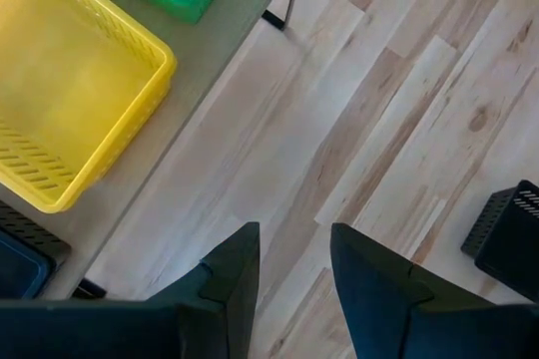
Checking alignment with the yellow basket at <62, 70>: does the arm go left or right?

left

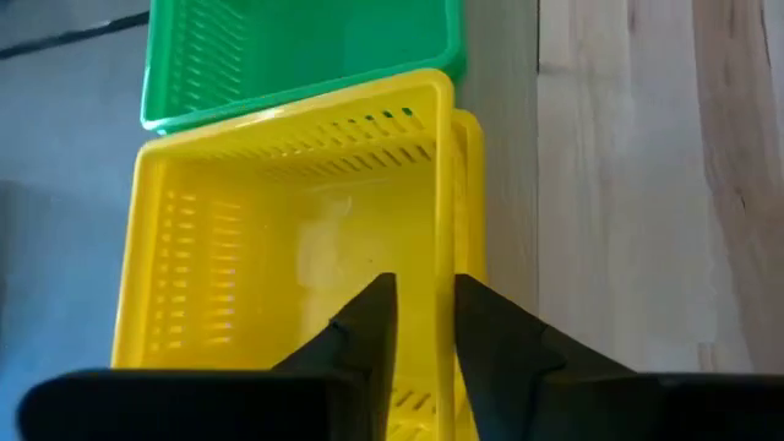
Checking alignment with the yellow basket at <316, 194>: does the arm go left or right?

left

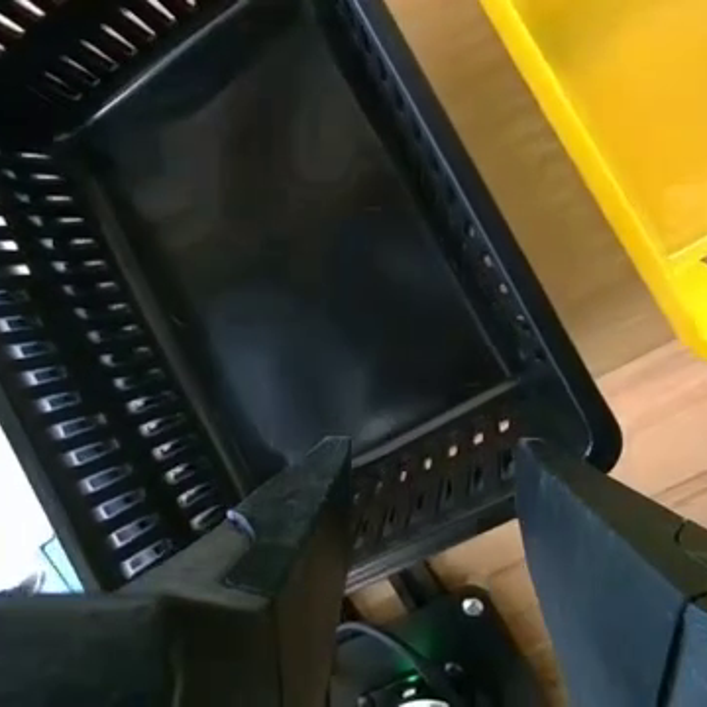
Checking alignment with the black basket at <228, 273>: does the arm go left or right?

left

